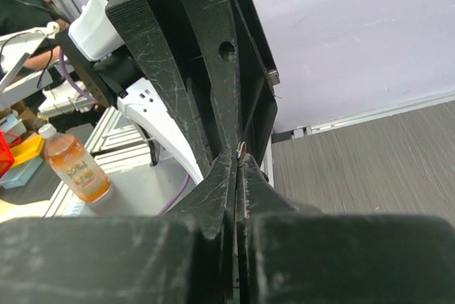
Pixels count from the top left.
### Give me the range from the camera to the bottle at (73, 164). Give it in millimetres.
Roughly 730 mm.

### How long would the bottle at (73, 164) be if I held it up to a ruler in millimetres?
Roughly 204 mm.

